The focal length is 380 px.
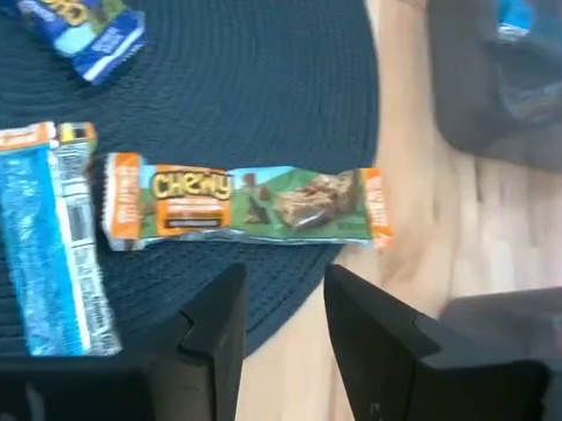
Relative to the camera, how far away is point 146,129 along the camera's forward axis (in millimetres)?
170

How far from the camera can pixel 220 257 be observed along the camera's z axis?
16.9 cm

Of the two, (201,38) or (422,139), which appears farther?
(422,139)

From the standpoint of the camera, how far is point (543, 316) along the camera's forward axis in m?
0.162

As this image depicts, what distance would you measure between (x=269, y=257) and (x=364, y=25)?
0.159 m

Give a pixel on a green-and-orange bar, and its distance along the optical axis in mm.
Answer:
(244, 205), 165 mm

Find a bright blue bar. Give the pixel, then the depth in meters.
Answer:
[50,253], 0.128 meters

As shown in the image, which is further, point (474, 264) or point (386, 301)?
point (474, 264)

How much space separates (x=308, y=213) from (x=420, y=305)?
0.088 m

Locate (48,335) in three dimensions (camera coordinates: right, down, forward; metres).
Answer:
(-0.079, 0.043, 0.123)

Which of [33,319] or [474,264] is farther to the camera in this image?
[474,264]

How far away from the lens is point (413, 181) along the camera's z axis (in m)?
0.230

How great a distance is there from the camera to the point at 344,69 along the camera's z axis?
0.225 m

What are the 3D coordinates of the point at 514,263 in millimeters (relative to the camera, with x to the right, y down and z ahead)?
(146, 34, 251)

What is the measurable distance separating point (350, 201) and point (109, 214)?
10.9 cm

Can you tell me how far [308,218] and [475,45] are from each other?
0.149 metres

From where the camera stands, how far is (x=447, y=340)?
0.216 feet

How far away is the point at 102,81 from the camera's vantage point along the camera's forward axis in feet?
0.542

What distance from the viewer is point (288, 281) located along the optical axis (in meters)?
0.180
